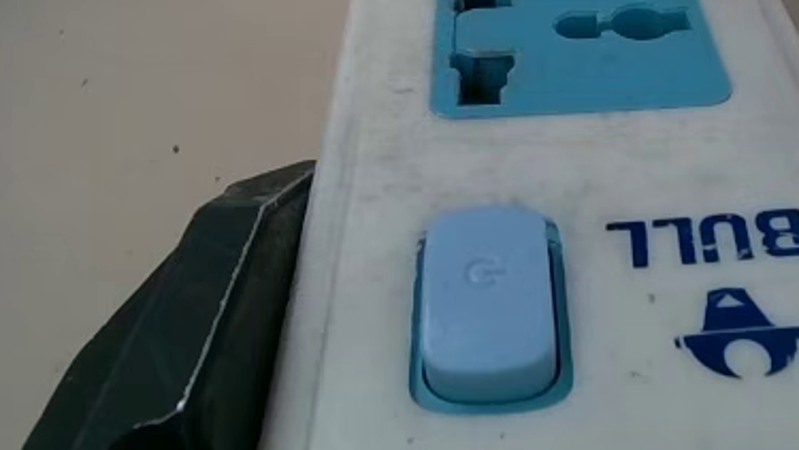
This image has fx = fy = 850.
Operator: Would a line sliding down from the top of the photo reach the blue printed logo at pixel column 740, row 318 before the strip at pixel column 576, row 88?
[1] yes [2] no
Robot: [2]
Operator: Listing them left to right as the camera sees them, which should I name first, the blue printed logo at pixel column 740, row 318 or the pale blue switch at pixel column 484, row 297?
[1] the pale blue switch [2] the blue printed logo
Robot: [1]
Operator: If the two objects switched spots, which would shift left in the camera's view, the strip at pixel column 576, row 88 or the blue printed logo at pixel column 740, row 318?
[1] the blue printed logo [2] the strip
Robot: [1]
Operator: If this picture were rotated 90 degrees counterclockwise, which of the strip at pixel column 576, row 88 or the blue printed logo at pixel column 740, row 318 would be further left?
[1] the strip [2] the blue printed logo
Robot: [1]
